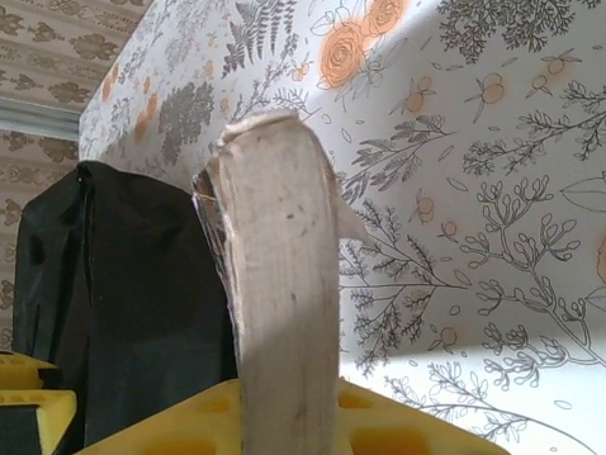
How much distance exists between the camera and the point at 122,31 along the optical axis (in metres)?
0.716

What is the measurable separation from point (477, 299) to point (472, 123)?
0.089m

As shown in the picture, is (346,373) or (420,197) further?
(346,373)

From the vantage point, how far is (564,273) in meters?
0.216

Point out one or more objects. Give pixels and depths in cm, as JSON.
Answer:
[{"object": "book", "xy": [273, 266], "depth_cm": 5.5}]

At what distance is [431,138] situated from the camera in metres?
0.273

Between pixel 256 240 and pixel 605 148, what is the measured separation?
0.665 feet

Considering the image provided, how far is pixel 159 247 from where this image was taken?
389 mm

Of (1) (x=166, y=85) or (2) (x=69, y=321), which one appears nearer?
(2) (x=69, y=321)

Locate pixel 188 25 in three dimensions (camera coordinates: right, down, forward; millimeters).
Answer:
(-125, -220, 528)

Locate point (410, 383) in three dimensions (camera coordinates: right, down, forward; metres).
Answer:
(0.058, 0.085, 0.274)

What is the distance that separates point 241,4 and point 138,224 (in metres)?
0.221

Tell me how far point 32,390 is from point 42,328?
0.218 meters

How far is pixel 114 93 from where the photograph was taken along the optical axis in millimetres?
710

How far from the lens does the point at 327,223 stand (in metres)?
0.055

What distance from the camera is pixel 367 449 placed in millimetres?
73

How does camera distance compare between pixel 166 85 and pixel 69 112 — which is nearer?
pixel 166 85

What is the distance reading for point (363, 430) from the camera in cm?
7.2
